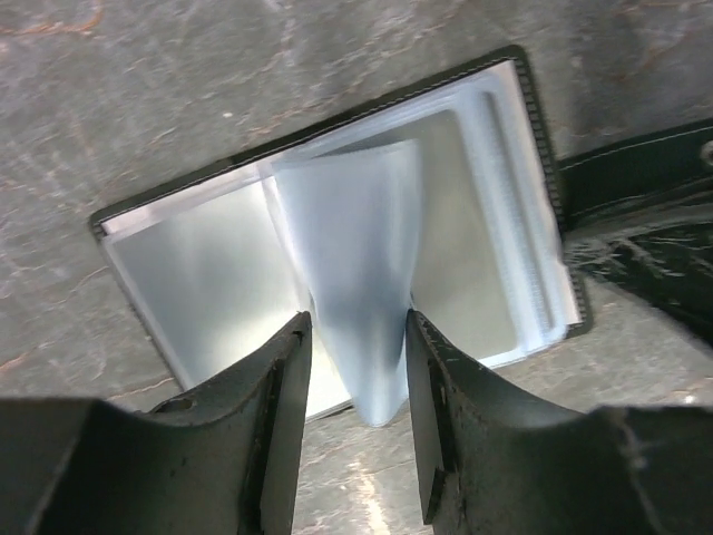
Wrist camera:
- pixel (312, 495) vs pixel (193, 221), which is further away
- Pixel (312, 495) is the farther one.
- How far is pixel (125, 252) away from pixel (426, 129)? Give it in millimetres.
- Best guess: 117 millimeters.
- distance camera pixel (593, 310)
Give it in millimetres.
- Roughly 163 millimeters.
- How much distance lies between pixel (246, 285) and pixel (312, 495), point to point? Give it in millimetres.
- That's roughly 102 millimeters.
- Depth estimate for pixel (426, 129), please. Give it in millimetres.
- 146 millimeters or so.
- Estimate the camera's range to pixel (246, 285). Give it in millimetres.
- 158 millimeters from the camera.
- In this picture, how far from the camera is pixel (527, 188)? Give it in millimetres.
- About 151 millimeters from the camera.
